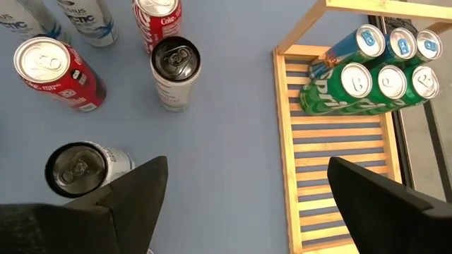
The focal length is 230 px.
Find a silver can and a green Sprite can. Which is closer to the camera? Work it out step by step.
Silver can: at (174, 57), depth ≈ 25.4 cm
Green Sprite can: at (342, 85), depth ≈ 33.2 cm
Compare the depths: 25.4 < 33.2
Answer: silver can
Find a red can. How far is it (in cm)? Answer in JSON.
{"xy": [157, 13], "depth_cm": 28.3}
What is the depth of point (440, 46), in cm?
37.7
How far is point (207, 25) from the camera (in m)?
0.431
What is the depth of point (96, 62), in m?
0.374
